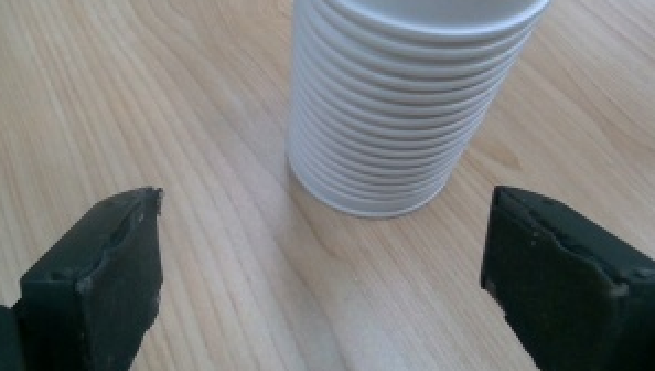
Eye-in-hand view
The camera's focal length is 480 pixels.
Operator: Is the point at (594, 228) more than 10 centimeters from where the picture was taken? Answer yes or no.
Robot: no
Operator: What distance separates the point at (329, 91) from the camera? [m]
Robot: 0.148 meters.
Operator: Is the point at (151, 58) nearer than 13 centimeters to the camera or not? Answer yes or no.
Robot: no
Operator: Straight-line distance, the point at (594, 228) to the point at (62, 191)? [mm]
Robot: Around 188 millimeters.
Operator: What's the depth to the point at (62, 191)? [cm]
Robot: 19.0 centimeters, roughly.
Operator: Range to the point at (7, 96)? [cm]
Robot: Approximately 21.3 centimeters.
